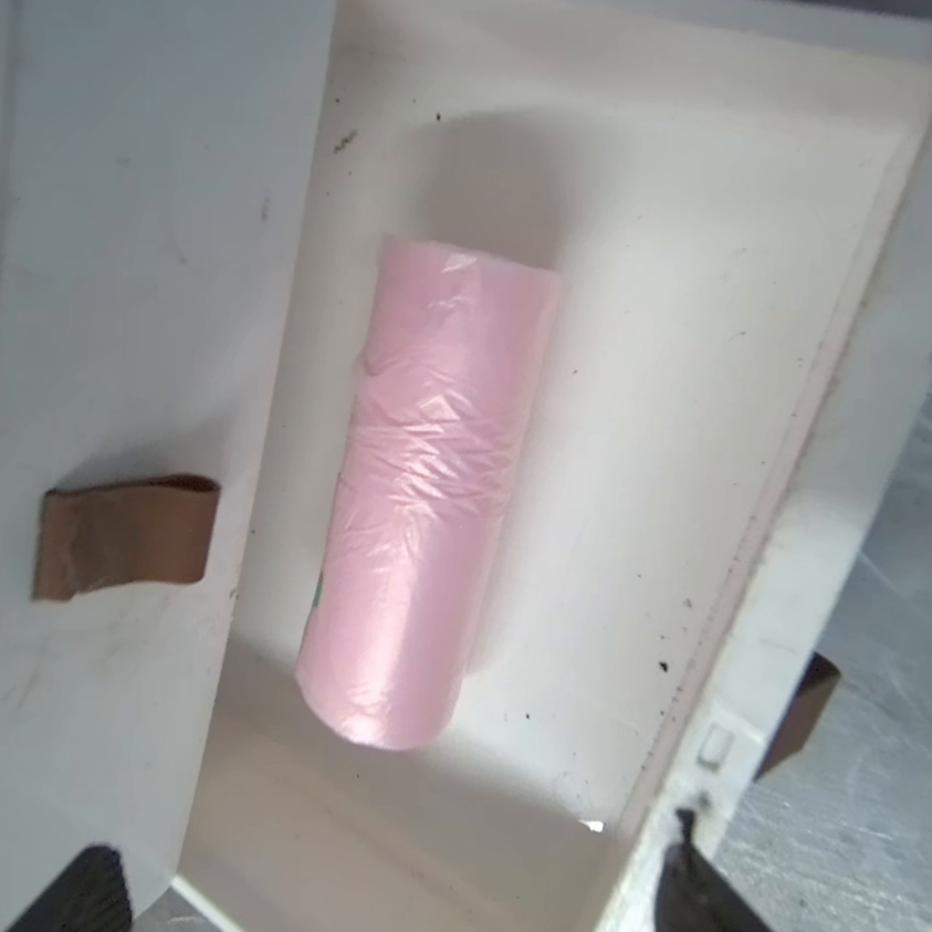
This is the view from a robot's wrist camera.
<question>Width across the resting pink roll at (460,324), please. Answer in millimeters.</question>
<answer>46 millimeters</answer>
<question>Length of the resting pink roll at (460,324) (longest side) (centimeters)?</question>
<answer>12.7 centimeters</answer>
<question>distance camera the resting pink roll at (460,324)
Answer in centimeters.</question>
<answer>18.4 centimeters</answer>
